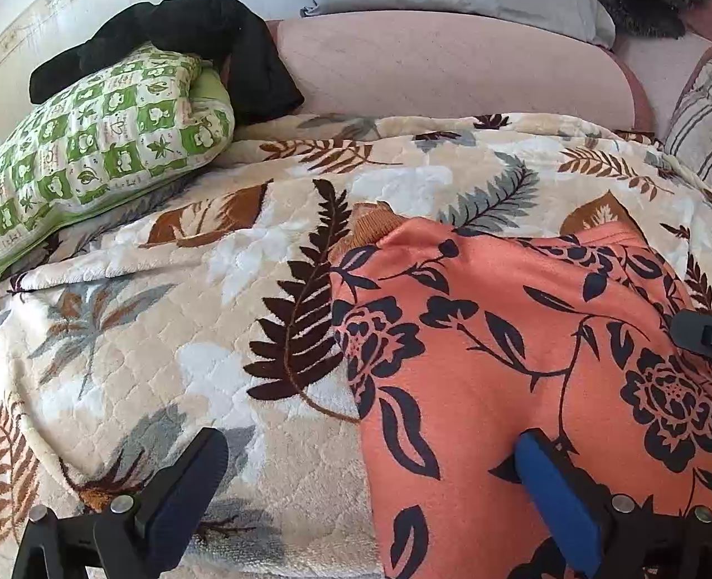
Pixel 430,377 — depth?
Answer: about 12.0 cm
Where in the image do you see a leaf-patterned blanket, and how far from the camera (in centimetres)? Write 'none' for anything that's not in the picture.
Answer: 158,340, 21.7 cm
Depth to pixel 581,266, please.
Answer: about 16.8 cm
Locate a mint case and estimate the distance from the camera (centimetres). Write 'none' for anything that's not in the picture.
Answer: none
